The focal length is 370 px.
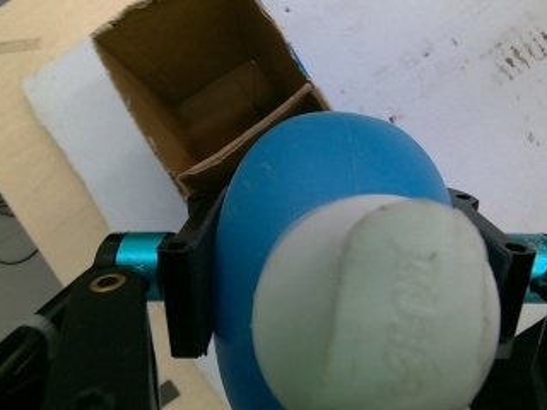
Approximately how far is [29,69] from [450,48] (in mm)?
439

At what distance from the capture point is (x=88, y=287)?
0.238ft

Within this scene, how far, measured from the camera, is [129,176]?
393mm

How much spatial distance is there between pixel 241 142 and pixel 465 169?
0.877 ft

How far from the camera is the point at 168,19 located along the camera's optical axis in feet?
0.79

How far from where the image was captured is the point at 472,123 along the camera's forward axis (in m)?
0.37

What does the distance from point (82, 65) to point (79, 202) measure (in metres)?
0.14

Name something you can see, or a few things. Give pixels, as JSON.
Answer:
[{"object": "white cap", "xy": [376, 299]}]

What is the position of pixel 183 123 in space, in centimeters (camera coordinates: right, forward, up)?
(-8.7, 36.6, 7.9)

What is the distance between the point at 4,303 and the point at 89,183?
926 mm

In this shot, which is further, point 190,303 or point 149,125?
point 149,125

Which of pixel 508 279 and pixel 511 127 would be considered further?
pixel 511 127

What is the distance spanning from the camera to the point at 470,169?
14.61 inches

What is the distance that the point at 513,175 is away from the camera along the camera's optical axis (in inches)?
14.50

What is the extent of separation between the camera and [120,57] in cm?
25.0

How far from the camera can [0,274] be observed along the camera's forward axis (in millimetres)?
1073

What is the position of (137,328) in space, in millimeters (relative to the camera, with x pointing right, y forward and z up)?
(-22, 63, -21)

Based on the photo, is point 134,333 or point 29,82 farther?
point 29,82
